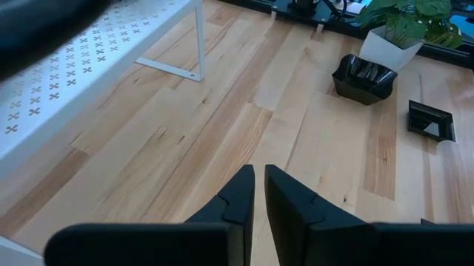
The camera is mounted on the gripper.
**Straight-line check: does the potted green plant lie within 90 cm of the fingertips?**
Yep.

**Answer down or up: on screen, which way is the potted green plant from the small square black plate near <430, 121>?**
Up.

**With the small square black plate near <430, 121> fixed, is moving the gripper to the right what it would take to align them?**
Yep.

